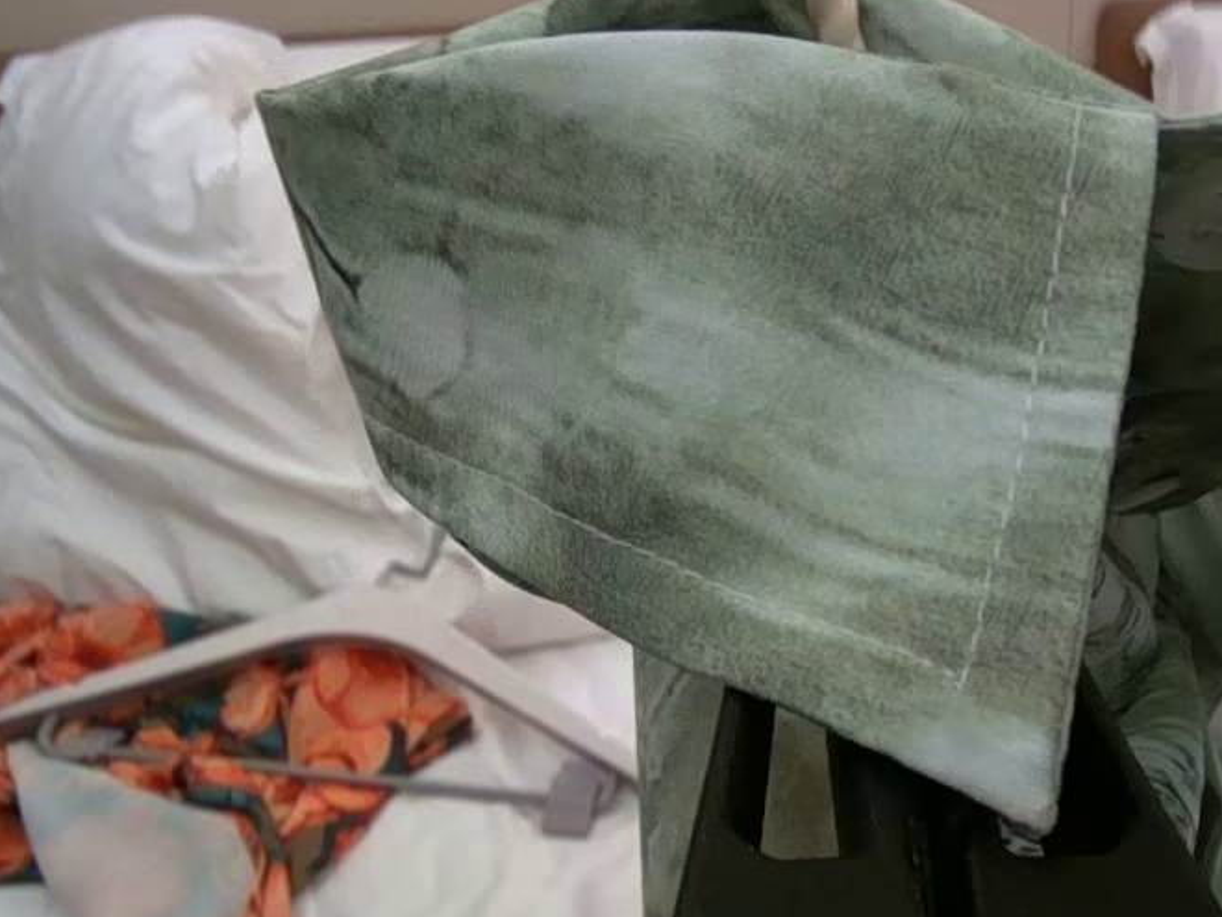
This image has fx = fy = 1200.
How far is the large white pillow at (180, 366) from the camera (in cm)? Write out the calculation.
True span: about 45.6 cm
Edges: (170, 605), (196, 18)
Span in the image = sqrt((196 - 170)^2 + (605 - 18)^2) = 588 px
Distance = focal length * true span / span in the image = 1200 * 45.6 / 588 = 93.1 cm
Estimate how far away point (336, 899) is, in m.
0.66
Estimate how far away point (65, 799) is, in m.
0.69
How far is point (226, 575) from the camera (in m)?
0.87
